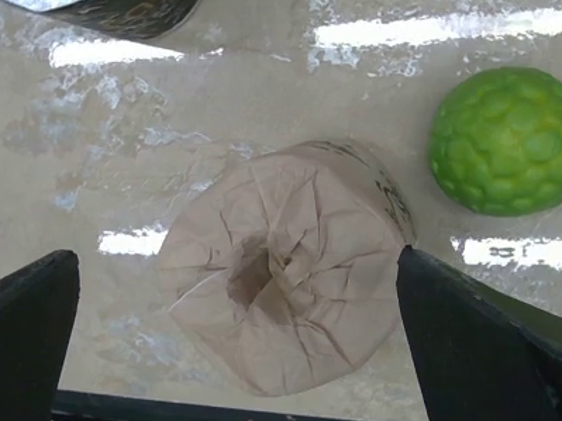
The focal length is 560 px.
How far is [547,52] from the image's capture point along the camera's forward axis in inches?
11.77

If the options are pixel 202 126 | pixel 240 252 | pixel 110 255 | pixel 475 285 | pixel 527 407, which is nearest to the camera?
pixel 527 407

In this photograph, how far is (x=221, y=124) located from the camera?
34.0cm

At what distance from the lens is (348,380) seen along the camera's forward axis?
35.2 cm

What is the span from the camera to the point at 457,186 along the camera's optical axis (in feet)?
0.899

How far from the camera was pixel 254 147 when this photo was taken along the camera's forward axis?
338mm

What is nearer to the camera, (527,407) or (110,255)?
(527,407)

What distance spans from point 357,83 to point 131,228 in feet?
0.564

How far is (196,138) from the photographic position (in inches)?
13.56

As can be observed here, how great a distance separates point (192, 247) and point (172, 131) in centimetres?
13.1

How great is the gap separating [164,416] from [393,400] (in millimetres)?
156

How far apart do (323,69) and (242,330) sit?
164 millimetres

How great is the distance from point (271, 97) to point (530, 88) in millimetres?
142

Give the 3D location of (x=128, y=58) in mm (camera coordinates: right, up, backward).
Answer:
(-97, 97, -344)

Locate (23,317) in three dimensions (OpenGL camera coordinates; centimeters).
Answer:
(-5.2, -2.2, -10.9)

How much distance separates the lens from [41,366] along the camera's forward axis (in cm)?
11.9

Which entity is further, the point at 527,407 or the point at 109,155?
the point at 109,155

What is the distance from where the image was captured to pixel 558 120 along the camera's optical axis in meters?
0.243

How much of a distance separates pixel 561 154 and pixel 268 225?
0.424 feet

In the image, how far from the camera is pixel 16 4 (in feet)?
0.794

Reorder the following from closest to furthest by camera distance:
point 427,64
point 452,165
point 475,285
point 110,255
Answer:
point 475,285
point 452,165
point 427,64
point 110,255

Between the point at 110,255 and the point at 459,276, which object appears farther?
the point at 110,255

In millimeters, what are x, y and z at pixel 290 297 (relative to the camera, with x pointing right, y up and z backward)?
(4, -37, -237)
